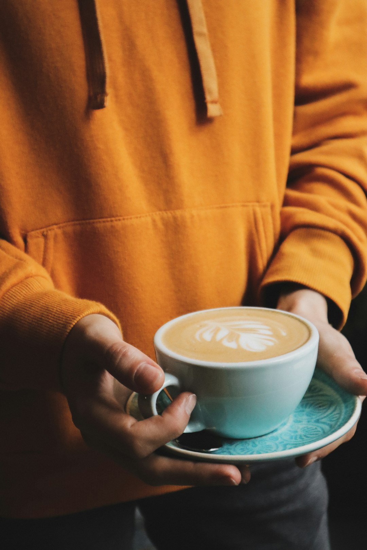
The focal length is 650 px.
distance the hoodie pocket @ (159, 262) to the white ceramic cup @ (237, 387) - 0.172 metres
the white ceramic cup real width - 0.111 metres
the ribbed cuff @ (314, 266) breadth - 0.072 metres
